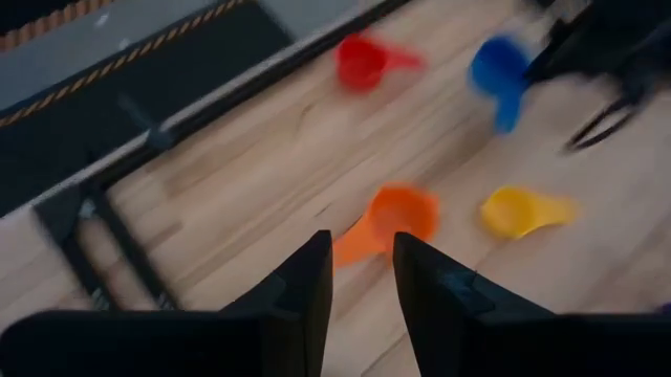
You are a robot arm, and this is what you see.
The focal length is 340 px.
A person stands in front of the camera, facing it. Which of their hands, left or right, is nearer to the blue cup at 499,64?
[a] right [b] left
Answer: b
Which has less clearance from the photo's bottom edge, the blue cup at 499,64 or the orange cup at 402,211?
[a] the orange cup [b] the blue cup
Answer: a
